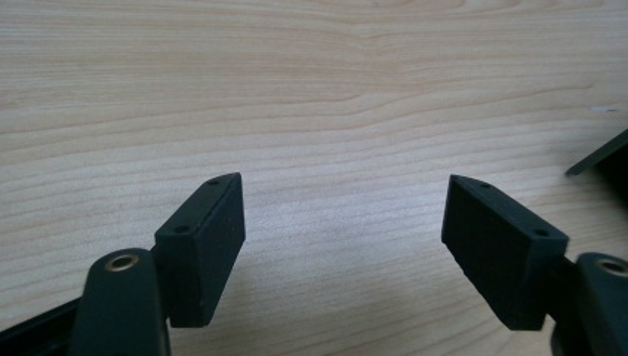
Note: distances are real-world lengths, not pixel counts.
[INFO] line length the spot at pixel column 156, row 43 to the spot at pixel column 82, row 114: 56 mm
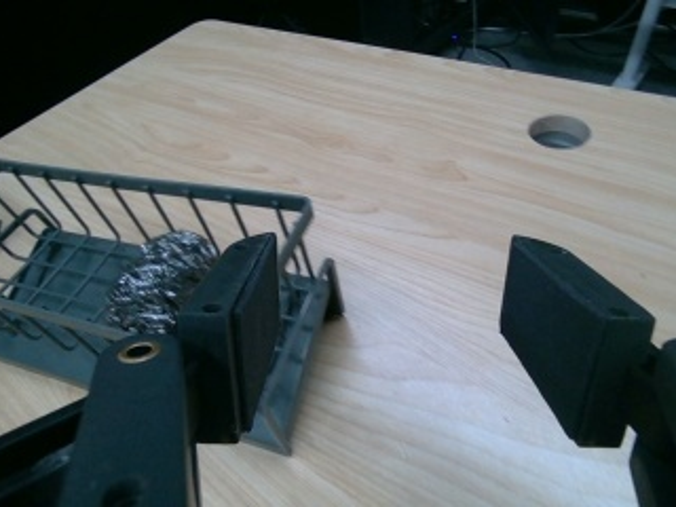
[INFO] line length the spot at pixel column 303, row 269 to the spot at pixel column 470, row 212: 132 mm
